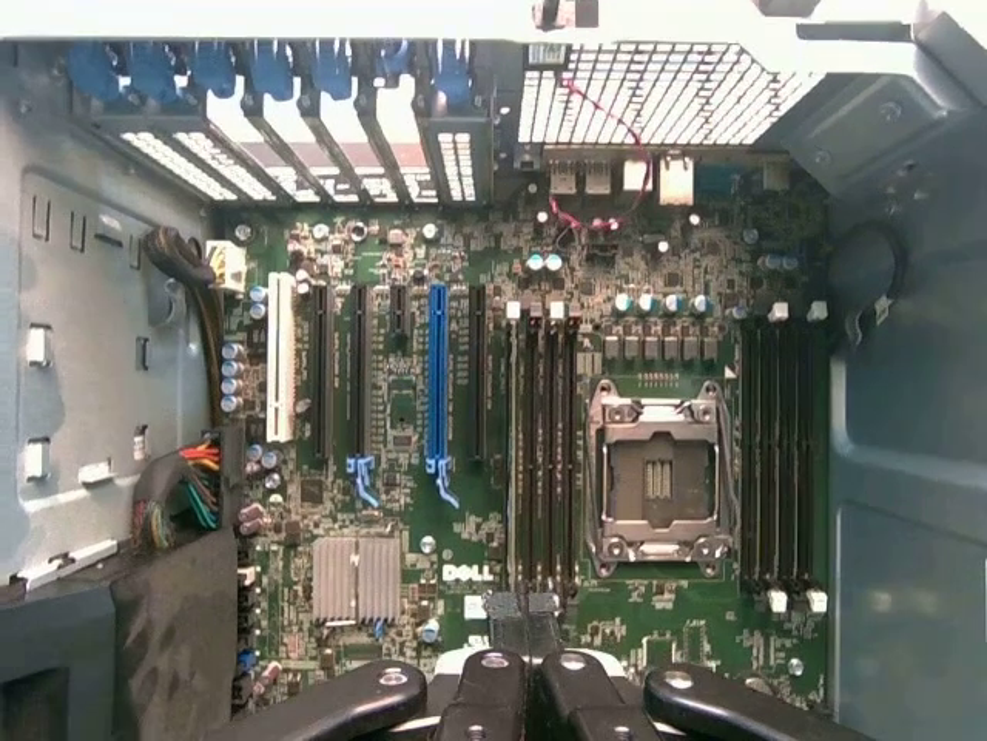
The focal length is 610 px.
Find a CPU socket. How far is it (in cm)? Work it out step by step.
Location: (656, 508)
Opposite edges: (658, 399), (658, 561)
Size in pixels = 561 - 399 = 162 px
Real size ≈ 8.5 cm
Distance from the camera = focal length · real size / size in pixels = 610 · 8.5 / 162 = 32.0 cm
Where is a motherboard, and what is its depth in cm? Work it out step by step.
Location: (505, 400)
Opposite edges: (248, 457), (825, 447)
Size in pixels = √((825 - 248)² + (457 - 447)²) = 577 px
Real size ≈ 30.6 cm
Distance from the camera = focal length · real size / size in pixels = 610 · 30.6 / 577 = 32.4 cm
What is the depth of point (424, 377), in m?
0.324
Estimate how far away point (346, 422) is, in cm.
32.3
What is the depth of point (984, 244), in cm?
22.4
